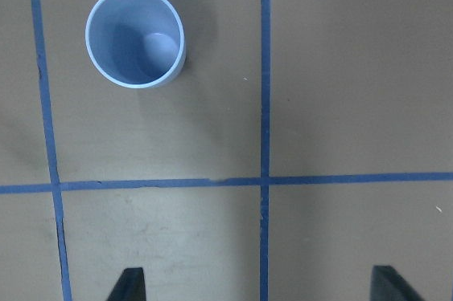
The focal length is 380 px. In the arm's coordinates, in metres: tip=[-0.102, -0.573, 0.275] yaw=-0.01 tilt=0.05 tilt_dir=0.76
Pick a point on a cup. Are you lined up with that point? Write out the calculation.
Cup: pixel (135, 32)
Going straight down, the gripper lands at: (237, 176)
Error right in the image ≈ -0.101 m
Error up in the image ≈ 0.152 m
Image right, in the arm's axes = (cos(yaw), sin(yaw)) = (cos(-0.01), sin(-0.01)) = (1.000, -0.010)
Image up, in the arm's axes = (-sin(yaw), cos(yaw)) = (0.010, 1.000)
Move = error right · image right + error up · image up = -0.101 · (1.000, -0.010) + 0.152 · (0.010, 1.000) = (-0.099, 0.153) m
Goal = tip + move = (-0.102, -0.573) + (-0.099, 0.153) = (-0.201, -0.420) m
Distance to move = √((-0.099)² + 0.153²) = 0.182 m
Lined up (within 0.02 m)? 0.182 ≥ 0.02, so no
